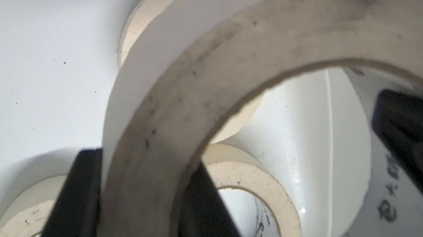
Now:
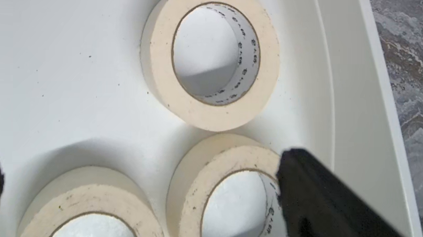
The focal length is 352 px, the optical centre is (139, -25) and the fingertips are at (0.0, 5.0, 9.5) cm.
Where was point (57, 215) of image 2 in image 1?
[24, 230]
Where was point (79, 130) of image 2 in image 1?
[54, 138]
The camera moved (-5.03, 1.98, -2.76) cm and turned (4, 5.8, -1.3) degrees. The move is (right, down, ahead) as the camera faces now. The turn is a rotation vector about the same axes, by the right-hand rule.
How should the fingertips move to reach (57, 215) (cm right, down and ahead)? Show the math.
Same point in image 1: (24, 230)
Lens distortion: small
Without the rotation = (24, 230) rotated by (-4, -5.8, 1.3) degrees = (-32, 278)
Parallax in x = -32 - 57 = -89 px
Pixels from centre = -32 - 139 = -171 px
Depth = (focal length · move right - pixels from centre · move ahead) / parallax = (352 · (-5.03) - (-171) · (-2.76)) / (-89) = (-1770.56 - 471.96) / (-89) = -2242.52 / (-89) = 25.2 cm
Right of the camera ≈ -5.9 cm
Down from the camera ≈ 16.2 cm
From the fingertips = (right, down, depth) - fingertips = (-5.9, 16.2, 25.2) - (0.0, 5.0, 9.5) = (-5.9, 11.2, 15.7) cm
Would closing now pinch that exact spot? no
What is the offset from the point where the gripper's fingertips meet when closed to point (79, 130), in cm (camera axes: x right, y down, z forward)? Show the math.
Same point in image 1: (54, 138)
Lens distortion: small
Without the rotation = (54, 138) rotated by (-4, -5.8, 1.3) degrees = (7, 172)
Parallax in x = 7 - 79 = -72 px
Pixels from centre = 7 - 139 = -132 px
Depth = (focal length · move right - pixels from centre · move ahead) / parallax = (352 · (-5.03) - (-132) · (-2.76)) / (-72) = (-1770.56 - 364.32) / (-72) = -2134.88 / (-72) = 29.7 cm
Right of the camera ≈ -5.0 cm
Down from the camera ≈ 12.3 cm
From the fingertips = (right, down, depth) - fingertips = (-5.0, 12.3, 29.7) - (0.0, 5.0, 9.5) = (-5.0, 7.3, 20.2) cm
Would closing now pinch that exact spot? no
